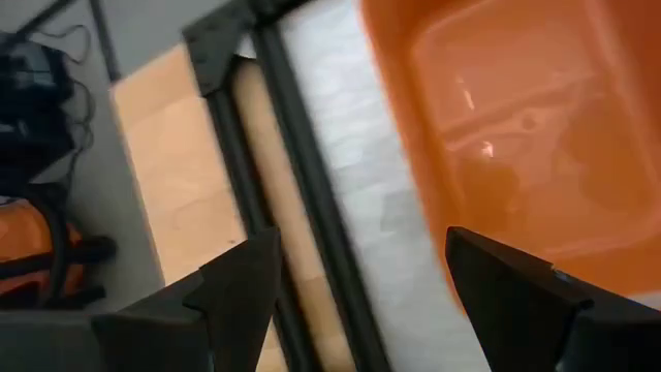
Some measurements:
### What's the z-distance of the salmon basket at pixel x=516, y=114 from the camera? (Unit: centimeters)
That's 21.9 centimeters.

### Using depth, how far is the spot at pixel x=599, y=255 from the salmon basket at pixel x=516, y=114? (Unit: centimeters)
My estimate is 10.2 centimeters.

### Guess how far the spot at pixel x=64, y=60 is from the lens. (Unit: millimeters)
I'd say 1588 millimeters.

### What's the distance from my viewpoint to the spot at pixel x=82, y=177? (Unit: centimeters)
It's about 153.1 centimeters away.

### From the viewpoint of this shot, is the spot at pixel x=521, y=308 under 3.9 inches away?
yep

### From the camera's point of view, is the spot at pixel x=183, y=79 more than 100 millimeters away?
yep

